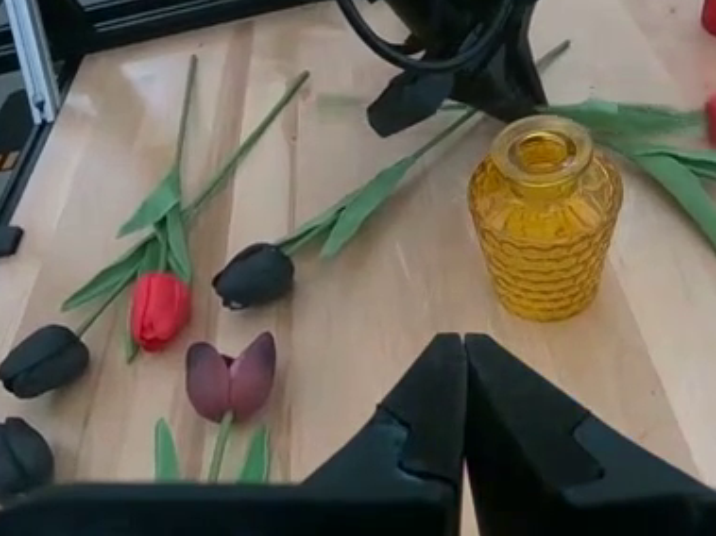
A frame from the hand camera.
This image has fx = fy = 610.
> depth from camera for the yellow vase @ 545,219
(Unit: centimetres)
26.5 cm
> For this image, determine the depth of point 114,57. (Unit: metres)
0.617 m
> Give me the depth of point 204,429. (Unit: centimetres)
33.2 cm
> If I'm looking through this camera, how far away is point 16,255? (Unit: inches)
18.1 in
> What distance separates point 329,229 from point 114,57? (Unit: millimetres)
360 mm
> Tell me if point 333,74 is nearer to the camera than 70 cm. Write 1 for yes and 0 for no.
1
